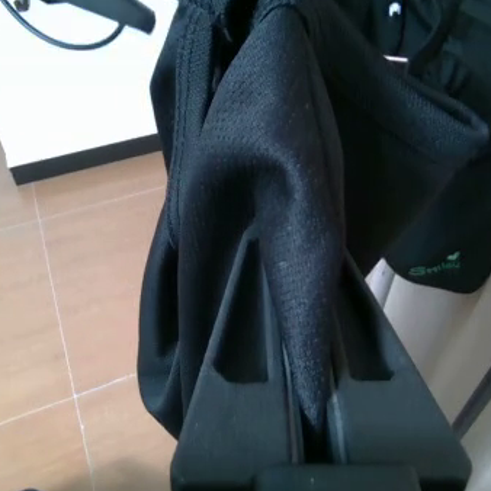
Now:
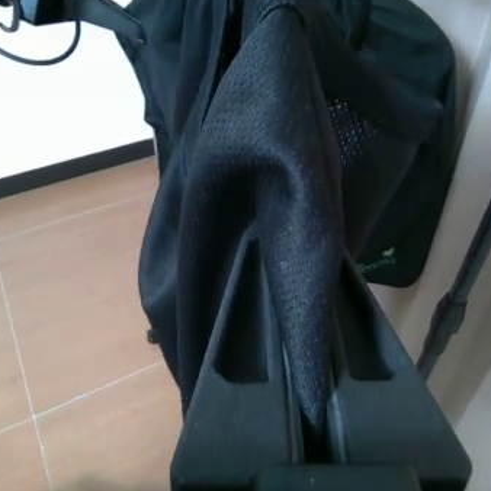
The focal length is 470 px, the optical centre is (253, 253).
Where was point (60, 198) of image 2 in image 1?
[106, 180]
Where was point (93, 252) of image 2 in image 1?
[137, 235]
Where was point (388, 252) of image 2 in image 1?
[453, 256]
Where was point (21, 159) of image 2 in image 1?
[70, 139]
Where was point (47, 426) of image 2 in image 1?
[87, 406]
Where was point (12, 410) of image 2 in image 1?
[54, 387]
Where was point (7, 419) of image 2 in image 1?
[50, 396]
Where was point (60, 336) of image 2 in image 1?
[102, 317]
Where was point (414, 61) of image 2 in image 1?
out of view
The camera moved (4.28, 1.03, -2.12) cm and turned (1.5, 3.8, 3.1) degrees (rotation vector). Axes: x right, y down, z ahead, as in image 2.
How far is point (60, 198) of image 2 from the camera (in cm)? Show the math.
In image 1: (106, 180)
Lens distortion: small
With the camera's turn undone = (106, 180) rotated by (-1.5, -3.8, -3.1) degrees = (68, 200)
Shift in x = 68 - 60 = 8 px, too small to triangulate
Depth: about 193.0 cm
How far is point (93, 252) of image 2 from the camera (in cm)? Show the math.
In image 1: (137, 235)
Lens distortion: small
With the camera's turn undone = (137, 235) rotated by (-1.5, -3.8, -3.1) degrees = (103, 254)
Shift in x = 103 - 93 = 10 px
Pixels from centre = 103 - 253 = -150 px
Depth = (focal length * move right - pixels from centre * move ahead) / shift = (470 * 4.28 - (-150) * (-2.12)) / 10 = (2011.6 - 318) / 10 = 1693.6 / 10 = 169.4 cm
